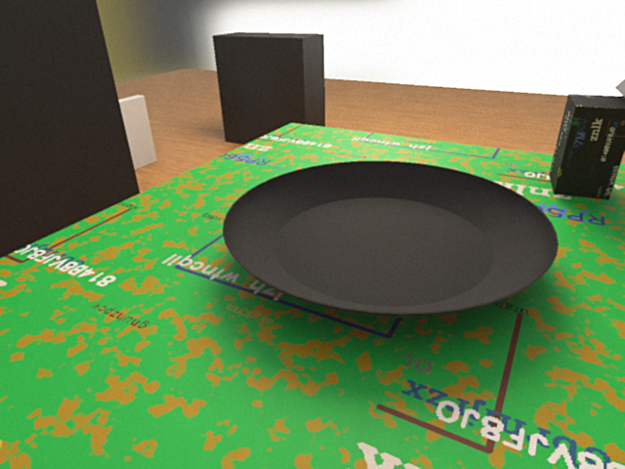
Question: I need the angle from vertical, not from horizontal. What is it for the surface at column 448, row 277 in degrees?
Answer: approximately 90 deg

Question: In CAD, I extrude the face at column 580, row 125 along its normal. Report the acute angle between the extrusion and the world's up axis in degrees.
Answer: approximately 90 deg

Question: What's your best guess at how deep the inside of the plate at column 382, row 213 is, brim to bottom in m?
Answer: approximately 0.018 metres

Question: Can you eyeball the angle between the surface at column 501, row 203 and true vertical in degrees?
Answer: approximately 55 deg

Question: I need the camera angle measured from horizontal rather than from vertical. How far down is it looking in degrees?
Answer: approximately 29 deg

